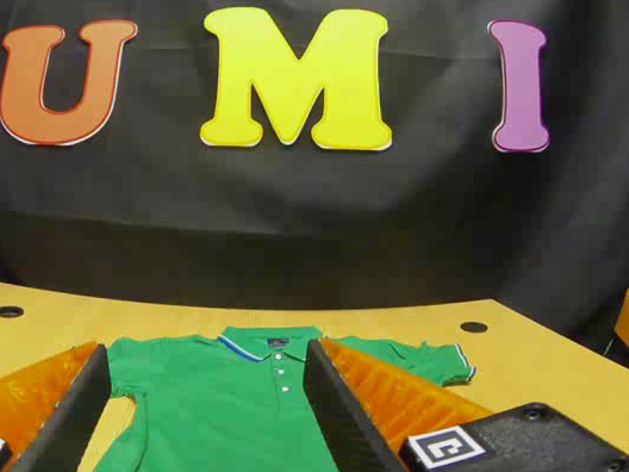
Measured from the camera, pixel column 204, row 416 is 0.360m away.
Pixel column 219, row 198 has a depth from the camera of 0.651m.
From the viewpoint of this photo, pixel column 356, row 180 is 0.708m away.
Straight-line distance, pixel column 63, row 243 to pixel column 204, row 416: 0.465m.
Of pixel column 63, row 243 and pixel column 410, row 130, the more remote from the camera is pixel column 410, row 130.
